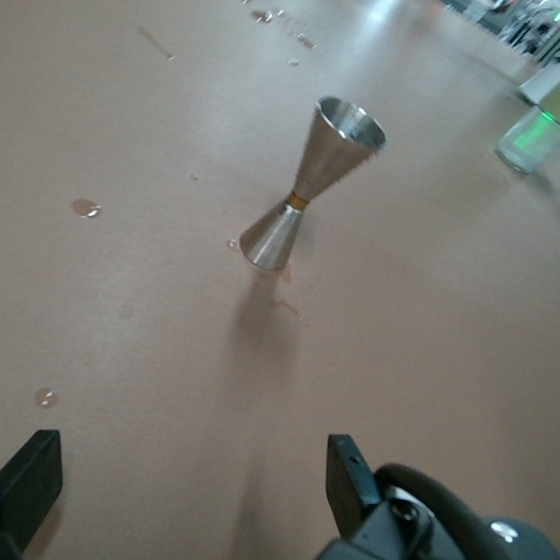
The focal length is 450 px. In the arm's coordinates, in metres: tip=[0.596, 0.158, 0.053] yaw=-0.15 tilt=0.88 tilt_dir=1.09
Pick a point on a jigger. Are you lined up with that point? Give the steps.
Jigger: at (313, 180)
Where the gripper would land if it went straight down: (153, 503)
Gap right in the image: about 0.064 m
Gap up in the image: about 0.171 m
Image right, in the arm's axes = (cos(yaw), sin(yaw)) = (cos(-0.15), sin(-0.15)) = (0.989, -0.149)
Image up, in the arm's axes = (-sin(yaw), cos(yaw)) = (0.149, 0.989)
Move = gap right * image right + gap up * image up = 0.064 * (0.989, -0.149) + 0.171 * (0.149, 0.989) = (0.089, 0.160) m
New position = tip + move = (0.596, 0.158) + (0.089, 0.160) = (0.685, 0.318) m
Distance to move = sqrt(0.089^2 + 0.160^2) = 0.183 m
Lined up (within 0.02 m)? 0.183 >= 0.02, so no
